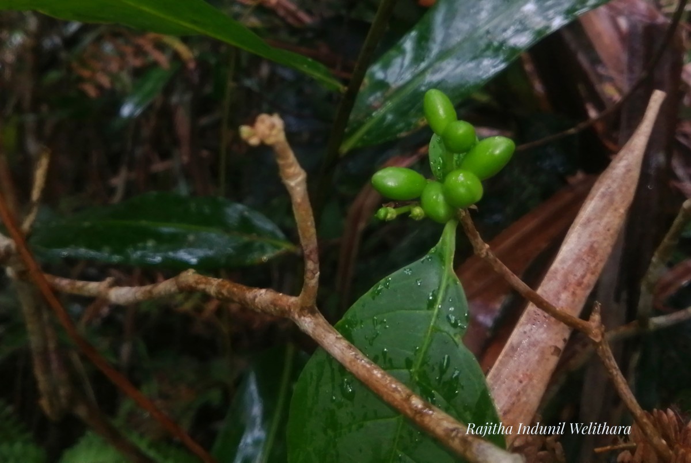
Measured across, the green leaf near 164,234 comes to 28 mm.
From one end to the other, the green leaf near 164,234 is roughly 98 mm.
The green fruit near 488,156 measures 8 mm across.
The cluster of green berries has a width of 33 mm.
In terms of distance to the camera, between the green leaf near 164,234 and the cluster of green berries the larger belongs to the green leaf.
